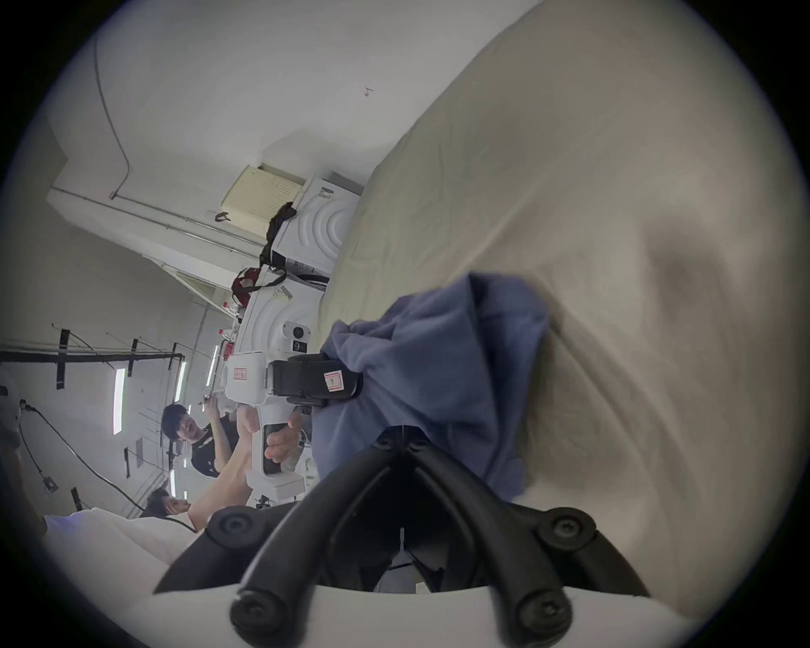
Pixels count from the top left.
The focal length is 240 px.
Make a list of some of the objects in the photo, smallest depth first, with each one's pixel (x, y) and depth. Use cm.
1. red bag: [245, 283], 95.1 cm
2. white washing machine: [279, 322], 101.1 cm
3. black bag: [276, 262], 109.4 cm
4. white washing machine: [314, 238], 113.0 cm

